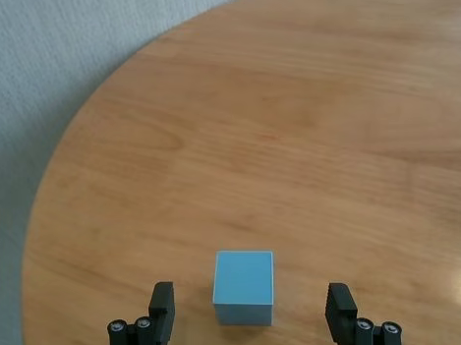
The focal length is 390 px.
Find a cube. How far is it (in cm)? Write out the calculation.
Location: (245, 271)
Edge pixels: (243, 251), (243, 324)
Size in the image = 324 - 251 = 73 px
Actual size: about 4.0 cm
Distance from the camera = focal length * actual size / size in the image = 390 * 4.0 / 73 = 21.4 cm
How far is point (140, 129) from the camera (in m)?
0.32
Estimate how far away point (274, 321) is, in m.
0.21
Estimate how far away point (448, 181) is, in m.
0.26
